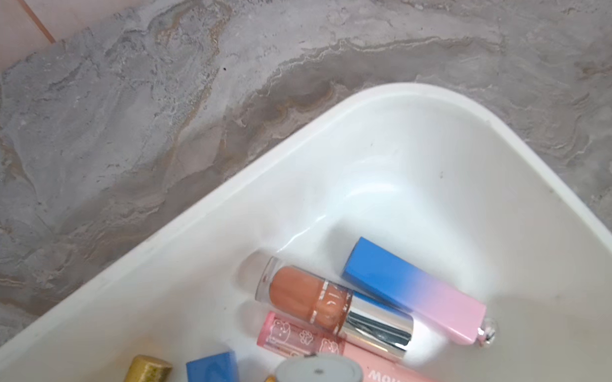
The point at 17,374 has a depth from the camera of 10 cm.
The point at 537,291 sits 15 cm from the camera.
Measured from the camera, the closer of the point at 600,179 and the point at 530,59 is the point at 600,179.
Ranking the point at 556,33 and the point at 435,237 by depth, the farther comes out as the point at 556,33.
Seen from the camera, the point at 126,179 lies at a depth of 19 cm.
